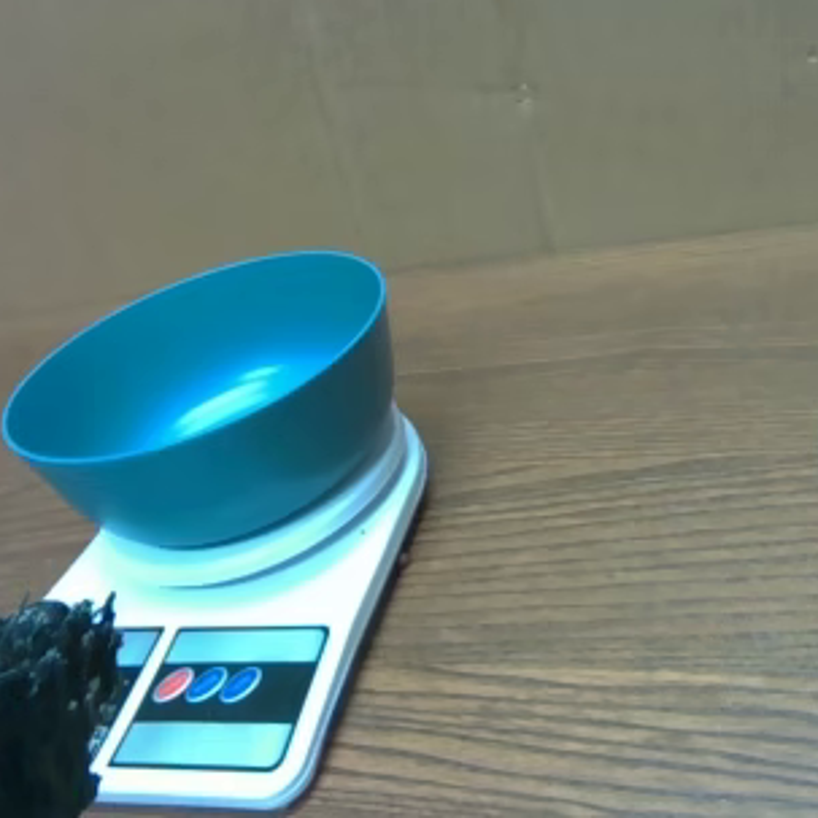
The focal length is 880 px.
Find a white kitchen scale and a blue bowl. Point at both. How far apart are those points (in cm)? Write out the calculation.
White kitchen scale: at (244, 616), depth ≈ 33.9 cm
Blue bowl: at (190, 387), depth ≈ 44.3 cm
Difference in the image plane ≈ 10.3 cm
Depth difference = 44.3 - 33.9 = 10.4 cm
Distance = sqrt(difference in the image plane^2 + depth difference^2) = sqrt(10.3^2 + 10.4^2) = 14.6 cm
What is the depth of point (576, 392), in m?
0.473
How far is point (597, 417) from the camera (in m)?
0.448
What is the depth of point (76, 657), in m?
0.087
